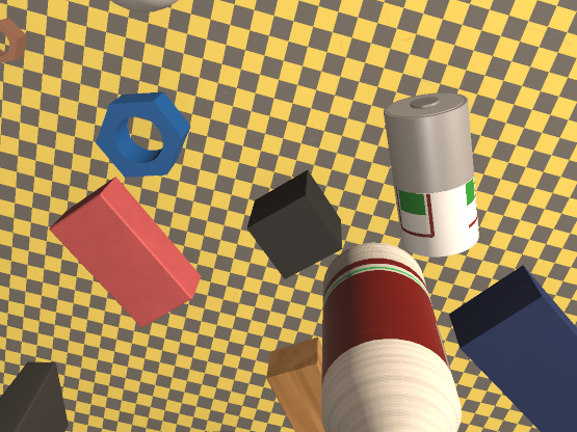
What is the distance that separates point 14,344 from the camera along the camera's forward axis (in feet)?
1.025

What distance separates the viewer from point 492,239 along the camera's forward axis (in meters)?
0.268

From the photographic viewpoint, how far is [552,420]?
27.8cm

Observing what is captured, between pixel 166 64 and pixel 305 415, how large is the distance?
0.183 m

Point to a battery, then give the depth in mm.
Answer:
(433, 172), 221 mm

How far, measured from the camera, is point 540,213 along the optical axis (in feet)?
0.857

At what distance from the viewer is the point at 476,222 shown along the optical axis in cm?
24.0

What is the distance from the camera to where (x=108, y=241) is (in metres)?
0.257

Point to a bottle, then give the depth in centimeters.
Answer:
(384,358), 19.7 centimeters

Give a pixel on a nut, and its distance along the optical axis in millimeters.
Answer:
(128, 149), 250 millimeters

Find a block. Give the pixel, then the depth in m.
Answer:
[295,225], 0.239 m

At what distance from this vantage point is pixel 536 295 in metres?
0.252

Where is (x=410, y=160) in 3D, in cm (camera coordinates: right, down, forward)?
(4.7, -2.2, 22.3)

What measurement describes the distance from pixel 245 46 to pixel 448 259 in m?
0.136

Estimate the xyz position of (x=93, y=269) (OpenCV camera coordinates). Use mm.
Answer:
(-89, 24, 264)

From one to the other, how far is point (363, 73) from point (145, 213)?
11.9 centimetres

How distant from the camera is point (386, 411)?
0.185m
